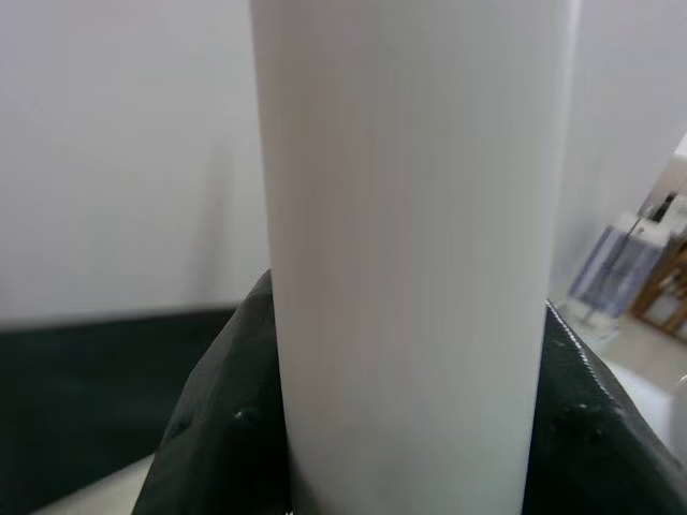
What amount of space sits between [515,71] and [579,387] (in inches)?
1.65

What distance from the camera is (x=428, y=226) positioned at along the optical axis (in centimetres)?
5.7

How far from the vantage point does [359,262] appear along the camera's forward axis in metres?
0.058

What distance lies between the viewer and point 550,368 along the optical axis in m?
0.060

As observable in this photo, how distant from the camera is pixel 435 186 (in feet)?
0.183

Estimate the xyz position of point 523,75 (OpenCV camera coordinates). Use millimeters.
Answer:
(22, -23, 54)

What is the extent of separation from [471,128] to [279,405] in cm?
4.4

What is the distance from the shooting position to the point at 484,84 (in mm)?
53

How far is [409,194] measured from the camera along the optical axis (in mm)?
56

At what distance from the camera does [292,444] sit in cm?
6.0

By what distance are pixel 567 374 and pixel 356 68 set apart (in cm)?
4.9

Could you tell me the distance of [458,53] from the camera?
0.170 feet

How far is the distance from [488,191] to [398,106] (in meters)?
0.016

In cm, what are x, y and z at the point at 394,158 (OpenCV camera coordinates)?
(0.6, -1.2, 5.5)

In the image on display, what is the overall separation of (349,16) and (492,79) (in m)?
0.019

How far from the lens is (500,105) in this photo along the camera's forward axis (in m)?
0.054

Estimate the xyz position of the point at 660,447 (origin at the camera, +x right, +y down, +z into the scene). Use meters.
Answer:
(0.040, 0.024, 0.055)
